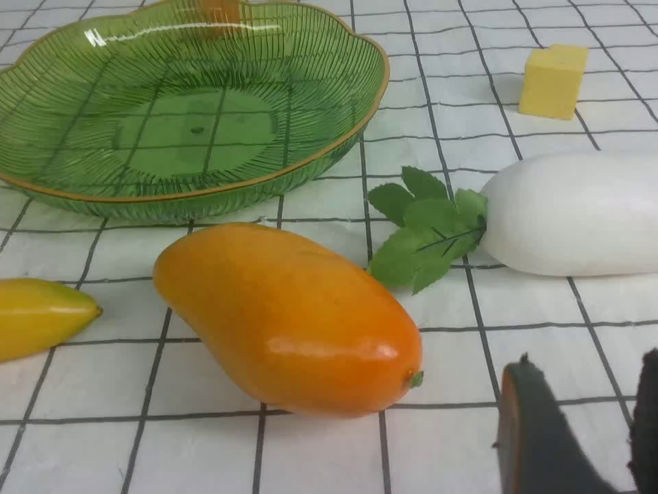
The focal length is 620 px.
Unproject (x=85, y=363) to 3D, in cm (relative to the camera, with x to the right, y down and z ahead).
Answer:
(-10.8, 5.2, 27.9)

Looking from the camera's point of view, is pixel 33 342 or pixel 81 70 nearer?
pixel 33 342

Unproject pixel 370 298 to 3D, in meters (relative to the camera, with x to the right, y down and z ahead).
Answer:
(0.015, 0.019, 0.230)

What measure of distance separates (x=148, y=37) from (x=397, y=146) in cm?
21.3

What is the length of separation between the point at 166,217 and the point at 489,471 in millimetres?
201

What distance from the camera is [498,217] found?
0.289m

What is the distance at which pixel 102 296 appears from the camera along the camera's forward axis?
1.013ft

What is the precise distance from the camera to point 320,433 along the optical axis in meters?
0.245

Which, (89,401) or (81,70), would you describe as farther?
(81,70)

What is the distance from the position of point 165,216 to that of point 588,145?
0.844 ft

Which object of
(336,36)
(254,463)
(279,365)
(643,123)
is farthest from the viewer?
(336,36)

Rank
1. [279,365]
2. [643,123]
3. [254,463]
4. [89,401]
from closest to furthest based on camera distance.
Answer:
[279,365]
[254,463]
[89,401]
[643,123]

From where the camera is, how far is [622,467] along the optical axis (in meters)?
0.226

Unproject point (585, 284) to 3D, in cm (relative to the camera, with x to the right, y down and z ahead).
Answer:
(12.3, 1.8, 29.7)

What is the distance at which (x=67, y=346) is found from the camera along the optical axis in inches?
11.27

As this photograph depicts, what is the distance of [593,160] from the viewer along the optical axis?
0.290 m

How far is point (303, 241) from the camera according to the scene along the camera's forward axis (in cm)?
25.9

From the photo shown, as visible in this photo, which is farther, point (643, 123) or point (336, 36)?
point (336, 36)

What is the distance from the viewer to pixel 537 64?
0.397 metres

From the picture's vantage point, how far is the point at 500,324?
0.281 metres

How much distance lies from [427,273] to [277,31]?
10.29 inches

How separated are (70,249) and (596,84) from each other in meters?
0.363

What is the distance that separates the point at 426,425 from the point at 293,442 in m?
0.053
